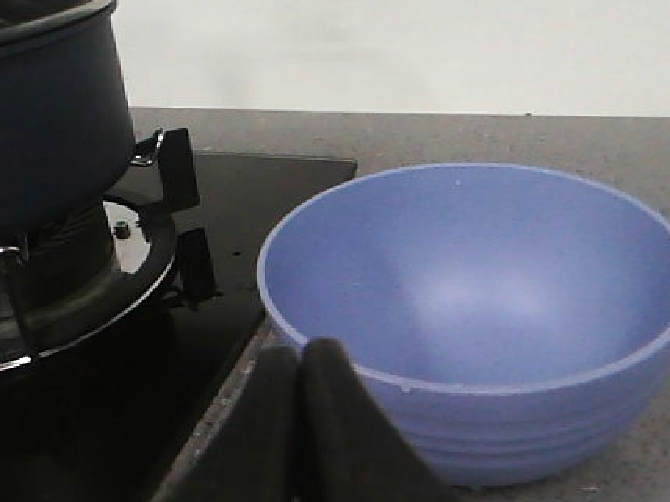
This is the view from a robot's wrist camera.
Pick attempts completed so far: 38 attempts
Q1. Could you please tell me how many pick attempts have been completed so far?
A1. 38 attempts

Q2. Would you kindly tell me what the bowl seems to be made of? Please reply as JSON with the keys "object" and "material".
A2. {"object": "bowl", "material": "plastic"}

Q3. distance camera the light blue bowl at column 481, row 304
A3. 347 mm.

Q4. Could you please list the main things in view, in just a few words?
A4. Bowl, pot, gas stove, countertop, gripper fingers

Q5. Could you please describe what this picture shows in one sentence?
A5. A blue bowl sits on a speckled grey countertop beside a black gas stove with a dark pot on its burner, with dark gripper fingers visible at the bottom edge.

